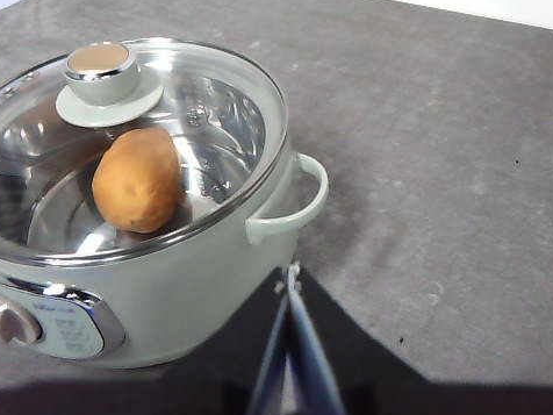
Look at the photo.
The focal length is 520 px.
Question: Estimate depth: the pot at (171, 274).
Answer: 31.6 cm

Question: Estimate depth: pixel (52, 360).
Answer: 40.7 cm

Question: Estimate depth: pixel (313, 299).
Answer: 10.9 cm

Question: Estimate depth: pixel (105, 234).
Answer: 42.4 cm

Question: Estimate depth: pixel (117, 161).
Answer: 39.2 cm

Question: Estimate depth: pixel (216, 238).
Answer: 31.7 cm

